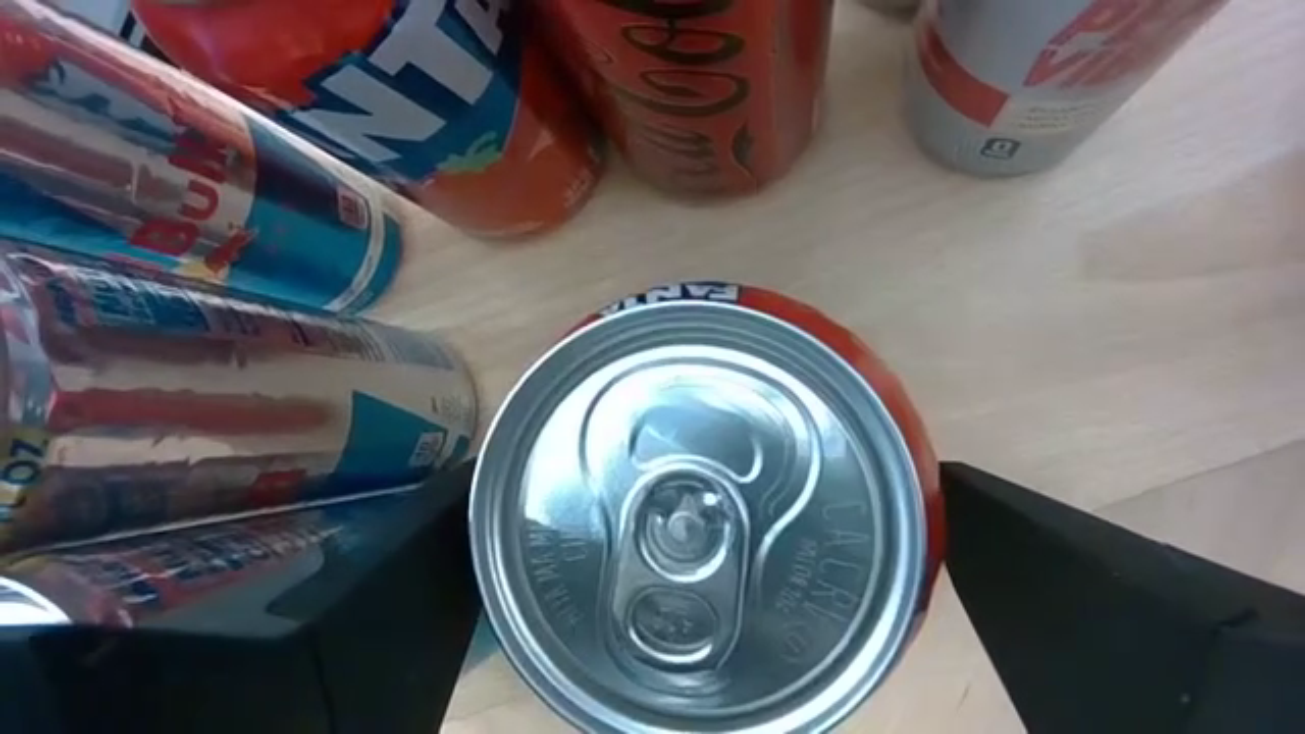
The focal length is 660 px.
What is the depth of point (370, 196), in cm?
20.8
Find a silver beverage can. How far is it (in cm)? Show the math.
Pixel: (708, 500)
Edge pixels: (471, 510), (940, 505)
Size in pixels = sqrt((940 - 471)**2 + (510 - 505)**2) = 469 px
Actual size ~ 5.8 cm
Depth = focal length * actual size / size in pixels = 660 * 5.8 / 469 = 8.2 cm
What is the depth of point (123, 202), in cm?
13.6
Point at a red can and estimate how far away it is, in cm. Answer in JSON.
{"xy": [700, 70], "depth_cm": 12.6}
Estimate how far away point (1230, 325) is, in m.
0.175
